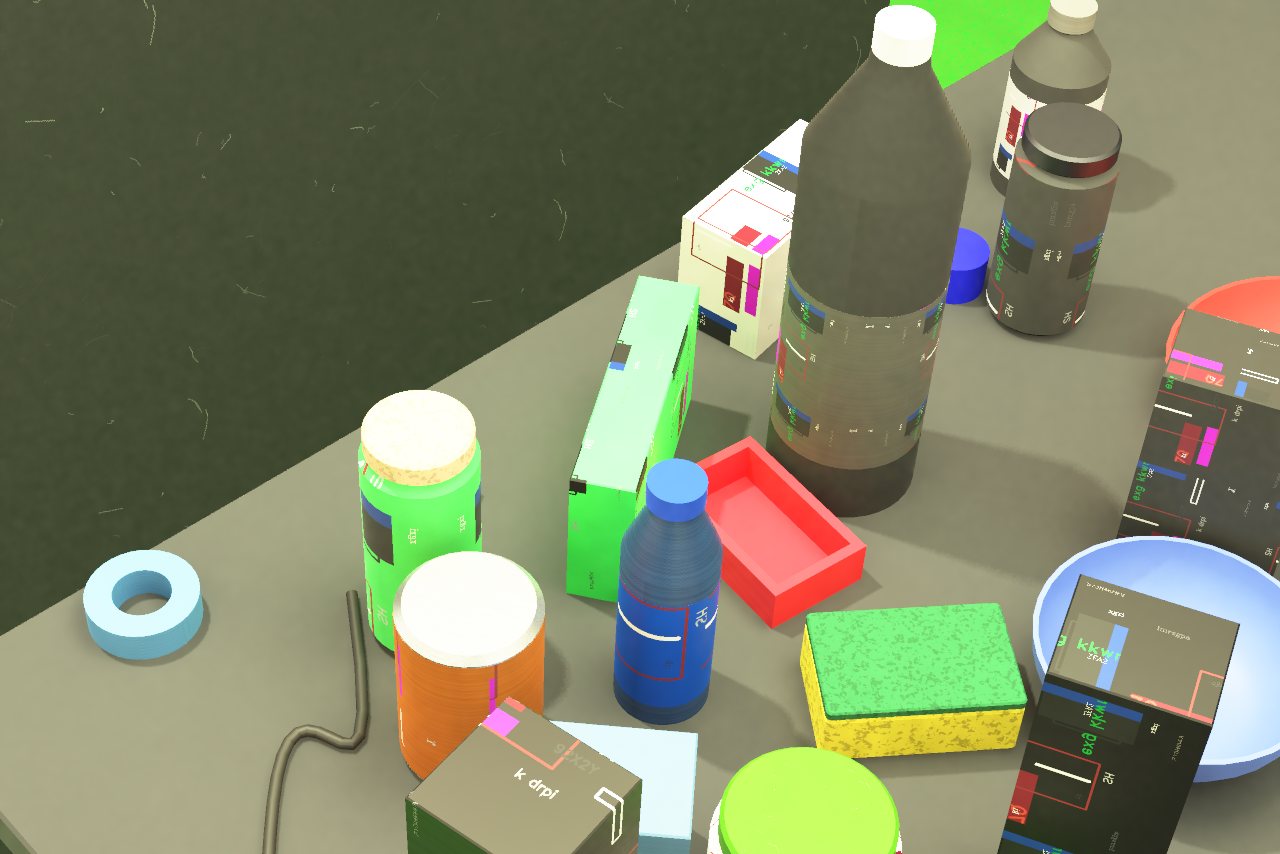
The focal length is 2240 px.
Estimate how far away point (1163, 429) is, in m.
1.185
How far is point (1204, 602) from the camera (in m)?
1.225
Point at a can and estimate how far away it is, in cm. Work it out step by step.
Position in the image: (463, 650)
Opposite edges: (396, 668), (543, 660)
Span in pixels = sqrt((543 - 396)^2 + (668 - 660)^2) = 147 px
Real span ≈ 7.1 cm
Depth = focal length * real span / span in pixels = 2240 * 7.1 / 147 = 108.2 cm
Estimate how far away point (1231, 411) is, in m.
1.160
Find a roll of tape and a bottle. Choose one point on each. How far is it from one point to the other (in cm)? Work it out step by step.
Roll of tape: at (150, 627), depth ≈ 118.6 cm
Bottle: at (668, 598), depth ≈ 110.7 cm
Offset across the image ≈ 27.4 cm
Depth offset = 118.6 - 110.7 = 7.9 cm
Straight-line distance = sqrt(offset across the image^2 + depth offset^2) = sqrt(27.4^2 + 7.9^2) = 28.5 cm
